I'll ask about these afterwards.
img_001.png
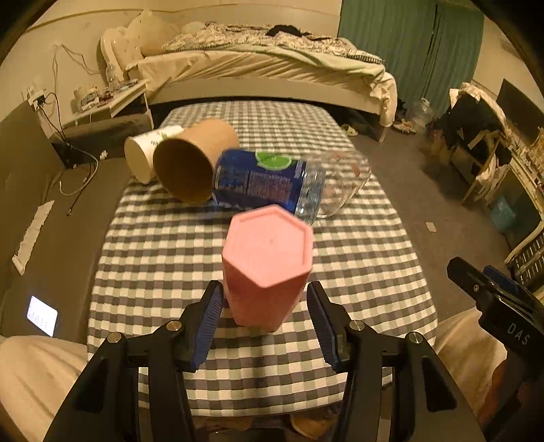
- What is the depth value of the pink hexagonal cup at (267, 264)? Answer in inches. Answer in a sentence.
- I'd say 4 in.
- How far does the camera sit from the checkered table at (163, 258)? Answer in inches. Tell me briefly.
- Estimated at 8 in.
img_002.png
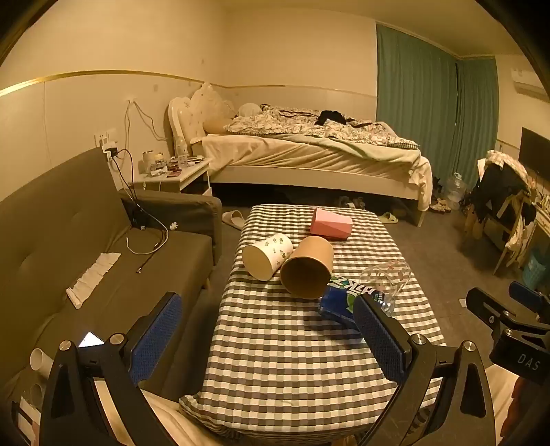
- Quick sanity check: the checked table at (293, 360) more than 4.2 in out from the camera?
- yes
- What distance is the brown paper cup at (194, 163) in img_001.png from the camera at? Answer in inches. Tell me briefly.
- Approximately 10 in.
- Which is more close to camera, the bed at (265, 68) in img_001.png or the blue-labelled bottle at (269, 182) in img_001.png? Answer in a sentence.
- That would be the blue-labelled bottle.
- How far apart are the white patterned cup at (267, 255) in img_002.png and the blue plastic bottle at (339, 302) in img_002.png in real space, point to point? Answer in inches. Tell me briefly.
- approx 6 in
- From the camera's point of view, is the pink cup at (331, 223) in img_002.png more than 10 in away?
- yes
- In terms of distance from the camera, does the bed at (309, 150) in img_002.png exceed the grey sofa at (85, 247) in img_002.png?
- yes
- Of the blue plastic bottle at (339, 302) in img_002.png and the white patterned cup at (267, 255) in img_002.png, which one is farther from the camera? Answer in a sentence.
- The white patterned cup, it's more distant.
